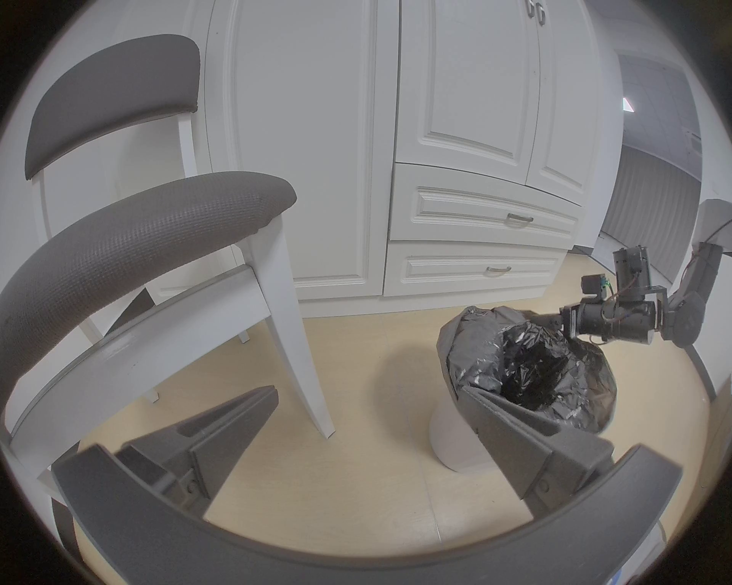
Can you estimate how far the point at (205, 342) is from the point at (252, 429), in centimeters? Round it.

Around 6 centimeters, point to point.

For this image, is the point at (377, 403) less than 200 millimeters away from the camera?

no

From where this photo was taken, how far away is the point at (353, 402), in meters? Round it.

0.41 meters from the camera.

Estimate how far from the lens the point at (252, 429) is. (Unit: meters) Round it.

0.07 meters from the camera.

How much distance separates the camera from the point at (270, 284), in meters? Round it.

Around 0.13 meters.

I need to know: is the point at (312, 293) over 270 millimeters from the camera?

yes

